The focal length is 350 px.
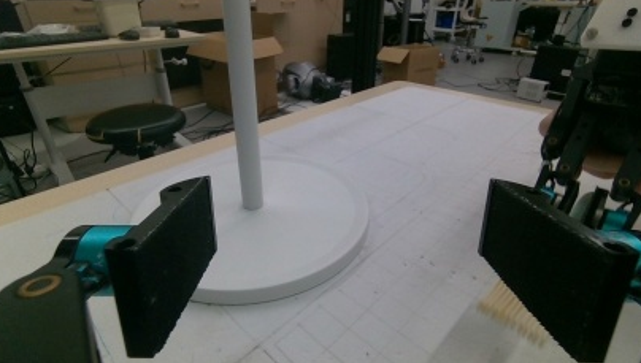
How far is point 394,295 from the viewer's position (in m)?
0.23

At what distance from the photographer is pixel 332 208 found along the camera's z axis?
0.31 metres

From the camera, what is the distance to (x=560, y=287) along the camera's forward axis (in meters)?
0.07

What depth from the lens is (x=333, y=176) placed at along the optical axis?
36.0 centimetres

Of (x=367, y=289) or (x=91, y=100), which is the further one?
(x=91, y=100)

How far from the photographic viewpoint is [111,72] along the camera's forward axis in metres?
1.99

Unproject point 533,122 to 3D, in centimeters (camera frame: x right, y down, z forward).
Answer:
(33.5, -9.2, 54.2)

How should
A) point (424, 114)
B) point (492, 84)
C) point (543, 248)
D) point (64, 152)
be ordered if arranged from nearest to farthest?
point (543, 248)
point (424, 114)
point (64, 152)
point (492, 84)

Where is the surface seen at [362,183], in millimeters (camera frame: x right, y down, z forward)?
(45, 2, 368)

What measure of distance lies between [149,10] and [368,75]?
1462 millimetres

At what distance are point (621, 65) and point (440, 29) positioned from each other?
5.43m

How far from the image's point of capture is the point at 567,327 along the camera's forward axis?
2.72 inches

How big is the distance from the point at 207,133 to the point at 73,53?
0.95m

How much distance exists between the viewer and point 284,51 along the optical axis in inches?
115.12

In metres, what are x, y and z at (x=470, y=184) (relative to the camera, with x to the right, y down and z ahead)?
(0.159, 0.003, 0.369)

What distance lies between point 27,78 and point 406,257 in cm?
182.5

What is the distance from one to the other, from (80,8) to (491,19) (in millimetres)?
4798

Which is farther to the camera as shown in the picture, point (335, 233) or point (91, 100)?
point (91, 100)

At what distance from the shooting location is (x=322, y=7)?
10.314 ft

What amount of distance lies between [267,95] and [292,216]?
2197 mm

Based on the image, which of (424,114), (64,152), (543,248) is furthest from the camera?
(64,152)

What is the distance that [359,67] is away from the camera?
2078 millimetres
